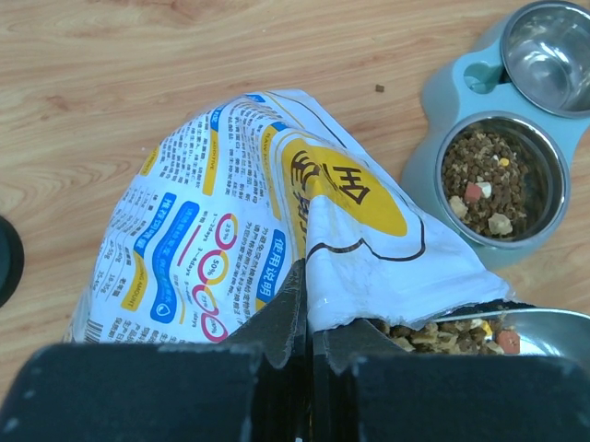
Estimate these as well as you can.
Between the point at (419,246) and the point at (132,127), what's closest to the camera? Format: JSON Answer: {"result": "point at (419,246)"}
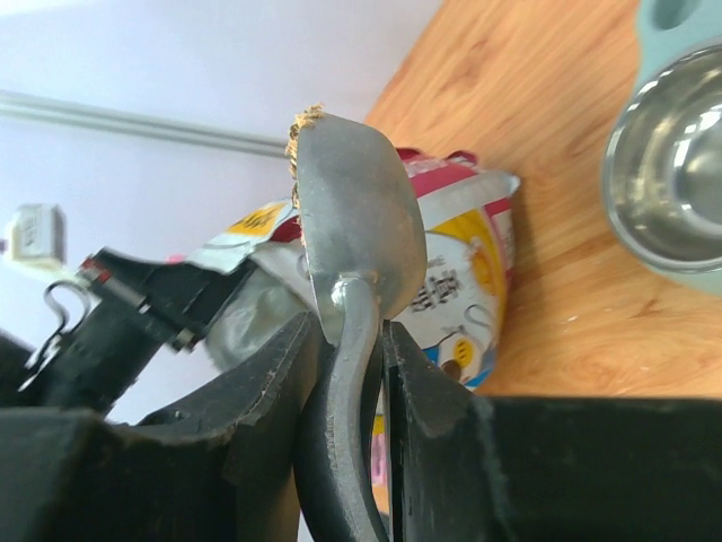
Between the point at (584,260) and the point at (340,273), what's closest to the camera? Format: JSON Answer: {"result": "point at (340,273)"}
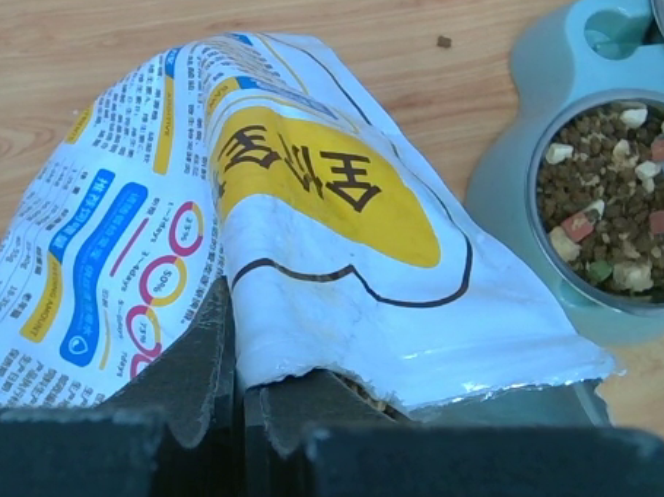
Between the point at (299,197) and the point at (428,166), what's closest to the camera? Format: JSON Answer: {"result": "point at (299,197)"}
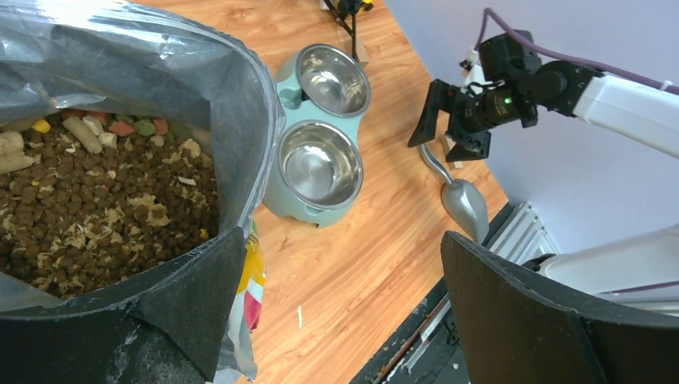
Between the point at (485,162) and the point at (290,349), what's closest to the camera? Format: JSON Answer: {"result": "point at (290,349)"}
